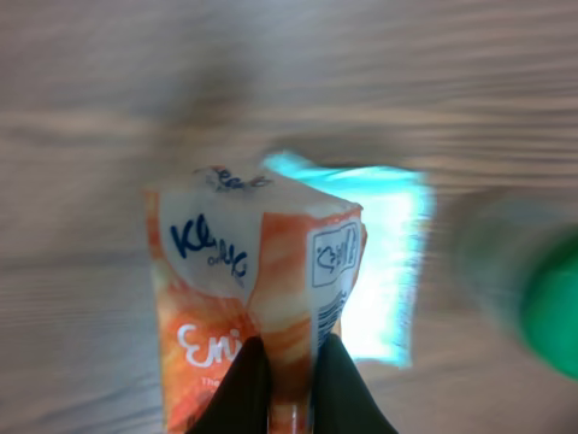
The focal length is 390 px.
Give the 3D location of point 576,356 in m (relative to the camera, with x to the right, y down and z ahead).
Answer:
(0.116, 0.056, 0.158)

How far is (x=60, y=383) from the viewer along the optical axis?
22.7cm

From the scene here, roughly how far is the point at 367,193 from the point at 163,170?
0.101 m

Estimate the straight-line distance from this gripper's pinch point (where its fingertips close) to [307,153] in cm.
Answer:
12.5

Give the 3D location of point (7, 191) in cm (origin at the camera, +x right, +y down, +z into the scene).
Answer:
(-13.8, -1.3, 18.8)

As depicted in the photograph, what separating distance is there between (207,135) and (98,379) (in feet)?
0.524

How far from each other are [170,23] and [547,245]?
19.2cm

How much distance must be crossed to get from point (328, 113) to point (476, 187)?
0.095 m

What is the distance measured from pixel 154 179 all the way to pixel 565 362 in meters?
0.199

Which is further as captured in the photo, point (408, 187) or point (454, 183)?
point (454, 183)

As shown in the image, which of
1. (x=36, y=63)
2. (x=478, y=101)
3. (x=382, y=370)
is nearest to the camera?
(x=36, y=63)

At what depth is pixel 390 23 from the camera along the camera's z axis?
0.185 m

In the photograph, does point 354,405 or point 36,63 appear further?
point 36,63

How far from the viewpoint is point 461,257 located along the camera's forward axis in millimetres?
219

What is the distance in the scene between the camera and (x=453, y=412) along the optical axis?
0.276m

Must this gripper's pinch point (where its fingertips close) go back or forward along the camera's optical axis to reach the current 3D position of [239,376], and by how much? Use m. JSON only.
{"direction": "back", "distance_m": 0.022}

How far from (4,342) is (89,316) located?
0.165 feet

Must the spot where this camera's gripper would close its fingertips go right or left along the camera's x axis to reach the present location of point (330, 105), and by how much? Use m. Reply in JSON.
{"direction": "right", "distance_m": 0.023}

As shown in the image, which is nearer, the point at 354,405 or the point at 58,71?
the point at 354,405

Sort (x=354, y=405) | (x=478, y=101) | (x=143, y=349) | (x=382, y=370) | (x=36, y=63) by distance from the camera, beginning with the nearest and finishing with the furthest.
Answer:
(x=354, y=405) < (x=36, y=63) < (x=478, y=101) < (x=143, y=349) < (x=382, y=370)

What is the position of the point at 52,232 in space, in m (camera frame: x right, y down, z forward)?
(-0.121, 0.008, 0.197)

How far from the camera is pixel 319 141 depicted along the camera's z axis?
20.0 cm

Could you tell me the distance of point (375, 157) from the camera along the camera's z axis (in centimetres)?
20.6

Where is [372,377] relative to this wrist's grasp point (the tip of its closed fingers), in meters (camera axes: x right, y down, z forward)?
(0.057, 0.071, 0.161)

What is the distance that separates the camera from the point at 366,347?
0.223 meters

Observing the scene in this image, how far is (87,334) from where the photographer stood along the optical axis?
0.718 feet

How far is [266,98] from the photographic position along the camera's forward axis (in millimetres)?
189
